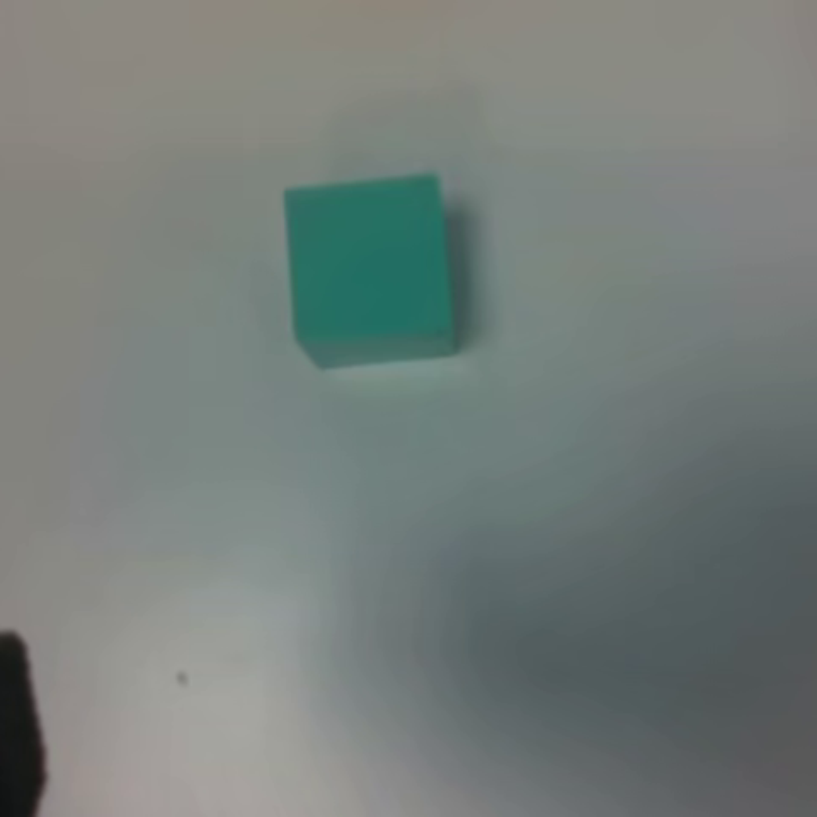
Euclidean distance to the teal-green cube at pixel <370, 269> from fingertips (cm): 15.6
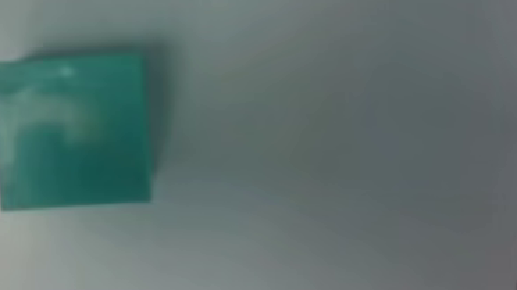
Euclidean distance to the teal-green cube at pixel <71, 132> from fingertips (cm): 10.5
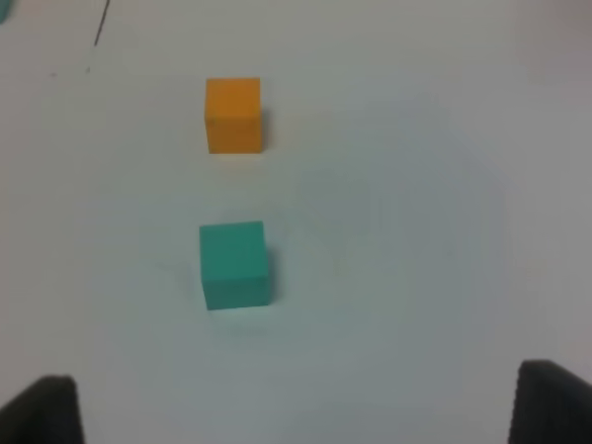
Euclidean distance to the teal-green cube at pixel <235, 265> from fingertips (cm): 25.1
